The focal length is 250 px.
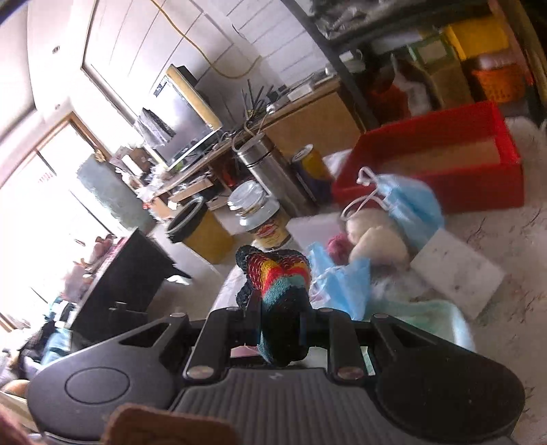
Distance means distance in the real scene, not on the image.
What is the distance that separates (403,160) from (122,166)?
2757mm

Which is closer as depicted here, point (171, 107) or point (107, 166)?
point (171, 107)

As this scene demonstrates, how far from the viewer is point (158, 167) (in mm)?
1953

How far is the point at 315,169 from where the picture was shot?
0.44 m

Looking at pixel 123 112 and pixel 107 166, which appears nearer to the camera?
pixel 123 112

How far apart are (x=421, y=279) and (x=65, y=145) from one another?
162.86 inches

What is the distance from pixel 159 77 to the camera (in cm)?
137.5

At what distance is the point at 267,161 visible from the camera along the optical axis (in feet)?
1.38

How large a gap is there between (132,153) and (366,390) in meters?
2.69

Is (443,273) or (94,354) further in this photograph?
(443,273)

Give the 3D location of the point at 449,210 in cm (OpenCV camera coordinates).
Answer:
(22.9, -3.7, 27.9)

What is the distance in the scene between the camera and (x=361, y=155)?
17.28 inches

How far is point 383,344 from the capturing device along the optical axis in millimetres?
68

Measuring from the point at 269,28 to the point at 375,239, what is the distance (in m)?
1.10

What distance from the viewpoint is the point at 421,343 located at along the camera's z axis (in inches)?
2.60

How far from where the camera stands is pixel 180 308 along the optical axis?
3.952 ft

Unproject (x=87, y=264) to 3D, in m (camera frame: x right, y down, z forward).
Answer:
(-1.291, 0.179, 1.400)
